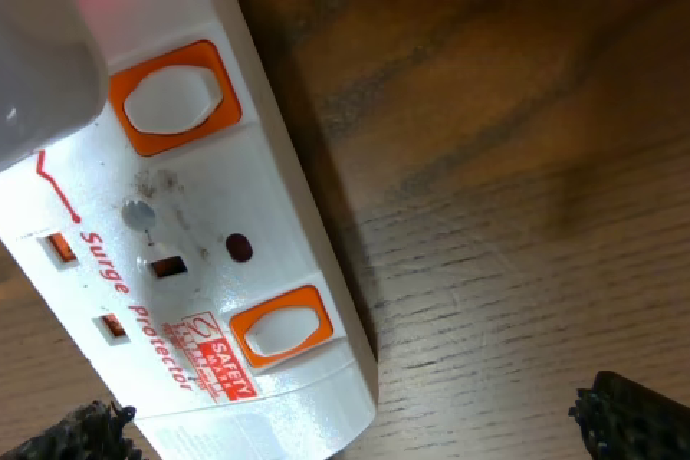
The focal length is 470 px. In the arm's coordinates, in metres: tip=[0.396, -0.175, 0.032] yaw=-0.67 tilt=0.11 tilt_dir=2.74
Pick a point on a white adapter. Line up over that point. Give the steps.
White adapter: at (154, 220)
Going straight down, the gripper lands at: (342, 358)
Gap right in the picture ≈ -0.039 m
Gap up in the picture ≈ 0.037 m
Picture right, in the arm's axes = (cos(yaw), sin(yaw)) = (cos(-0.67), sin(-0.67)) = (0.784, -0.621)
Picture up, in the arm's axes = (-sin(yaw), cos(yaw)) = (0.621, 0.784)
Move = gap right * picture right + gap up * picture up = -0.039 * (0.784, -0.621) + 0.037 * (0.621, 0.784) = (-0.008, 0.053) m
Target = tip + move = (0.396, -0.175) + (-0.008, 0.053) = (0.388, -0.122) m
Distance to move = sqrt((-0.008)^2 + 0.053^2) = 0.054 m
Lined up to begin with (within 0.02 m)? 0.054 >= 0.02, so no
